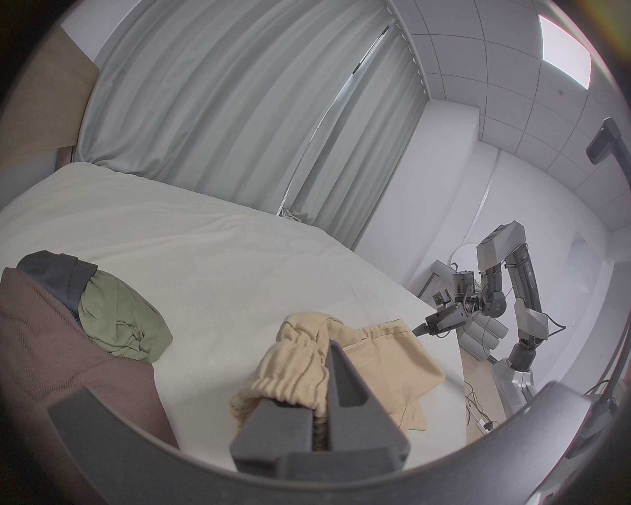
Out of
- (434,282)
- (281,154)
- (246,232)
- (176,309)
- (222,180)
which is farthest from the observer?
(434,282)

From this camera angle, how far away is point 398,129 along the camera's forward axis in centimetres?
164.7

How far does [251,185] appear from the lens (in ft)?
3.62

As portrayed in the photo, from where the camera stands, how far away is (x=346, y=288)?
0.63 m

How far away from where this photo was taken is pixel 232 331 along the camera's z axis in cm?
24.0

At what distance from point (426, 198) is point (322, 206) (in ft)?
4.52

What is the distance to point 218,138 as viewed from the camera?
2.606ft

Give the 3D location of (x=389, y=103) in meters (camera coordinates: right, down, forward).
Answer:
(0.794, -1.583, 1.353)

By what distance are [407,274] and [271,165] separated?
2.01 metres

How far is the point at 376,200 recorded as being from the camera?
2.09 metres

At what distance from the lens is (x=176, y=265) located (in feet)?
0.96

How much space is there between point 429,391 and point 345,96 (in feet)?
5.87

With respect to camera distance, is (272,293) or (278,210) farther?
(278,210)

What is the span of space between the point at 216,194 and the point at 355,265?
0.99 metres

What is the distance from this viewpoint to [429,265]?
6.975 feet

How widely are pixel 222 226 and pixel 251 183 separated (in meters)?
0.64

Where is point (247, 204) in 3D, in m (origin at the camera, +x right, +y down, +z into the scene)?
(-0.487, -0.351, 1.169)

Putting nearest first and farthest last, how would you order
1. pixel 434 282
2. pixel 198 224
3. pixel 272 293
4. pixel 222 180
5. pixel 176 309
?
1. pixel 176 309
2. pixel 272 293
3. pixel 198 224
4. pixel 222 180
5. pixel 434 282

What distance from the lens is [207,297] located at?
0.895 ft

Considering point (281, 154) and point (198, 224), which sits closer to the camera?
point (198, 224)

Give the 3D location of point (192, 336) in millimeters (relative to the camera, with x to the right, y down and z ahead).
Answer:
(-173, 118, 194)

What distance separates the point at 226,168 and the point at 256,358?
109.2 centimetres

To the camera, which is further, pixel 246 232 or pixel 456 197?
pixel 456 197
